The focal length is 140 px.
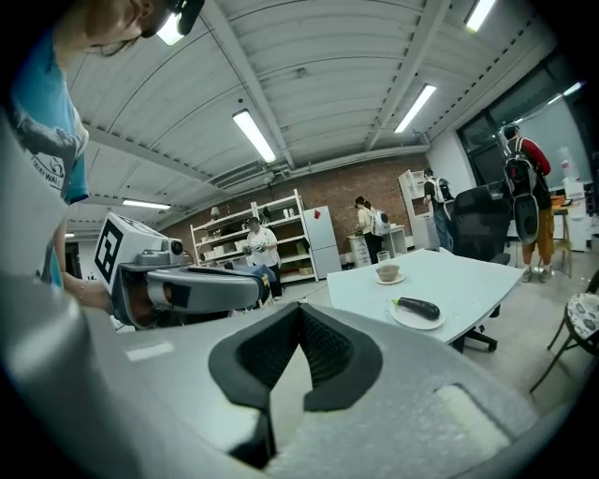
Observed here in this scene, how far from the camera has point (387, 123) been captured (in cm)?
214.9

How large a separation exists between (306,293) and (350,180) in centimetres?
278.4

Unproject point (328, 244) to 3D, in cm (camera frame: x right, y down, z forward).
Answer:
(59.0, 19.6, 280.0)

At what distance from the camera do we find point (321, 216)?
2.807 meters

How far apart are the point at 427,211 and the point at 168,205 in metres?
6.461

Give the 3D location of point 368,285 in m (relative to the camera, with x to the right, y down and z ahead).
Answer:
(0.324, 0.241, 0.609)

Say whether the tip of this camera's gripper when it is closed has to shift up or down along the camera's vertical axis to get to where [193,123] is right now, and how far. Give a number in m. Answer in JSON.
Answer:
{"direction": "up", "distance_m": 1.586}

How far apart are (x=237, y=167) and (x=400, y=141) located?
13.358 ft

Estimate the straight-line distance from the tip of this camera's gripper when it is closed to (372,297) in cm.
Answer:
52.5

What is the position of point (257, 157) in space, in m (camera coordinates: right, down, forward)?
(-0.837, -1.553, 2.577)

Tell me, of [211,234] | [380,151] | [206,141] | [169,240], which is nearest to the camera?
[169,240]

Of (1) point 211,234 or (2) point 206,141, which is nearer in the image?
(2) point 206,141

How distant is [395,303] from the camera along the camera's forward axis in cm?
37.9

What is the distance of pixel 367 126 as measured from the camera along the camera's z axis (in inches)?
89.99

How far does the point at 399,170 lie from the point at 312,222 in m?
2.729

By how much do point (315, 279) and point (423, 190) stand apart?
3.337 meters

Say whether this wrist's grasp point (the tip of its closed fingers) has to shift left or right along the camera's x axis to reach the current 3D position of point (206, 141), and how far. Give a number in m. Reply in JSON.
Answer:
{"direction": "left", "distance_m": 1.500}

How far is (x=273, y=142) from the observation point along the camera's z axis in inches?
93.04

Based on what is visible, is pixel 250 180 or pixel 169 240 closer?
pixel 169 240

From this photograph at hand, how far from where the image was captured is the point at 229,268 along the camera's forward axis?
182.4 centimetres

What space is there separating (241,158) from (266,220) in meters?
1.481

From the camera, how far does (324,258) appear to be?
2.821 m

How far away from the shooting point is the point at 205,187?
3.242 metres

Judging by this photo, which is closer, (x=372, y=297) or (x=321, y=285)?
(x=372, y=297)

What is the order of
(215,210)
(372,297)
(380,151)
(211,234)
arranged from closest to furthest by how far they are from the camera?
(372,297), (380,151), (215,210), (211,234)

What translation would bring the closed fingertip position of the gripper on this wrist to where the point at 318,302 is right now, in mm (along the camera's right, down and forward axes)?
(288, 945, 1848)

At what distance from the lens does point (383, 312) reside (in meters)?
0.386
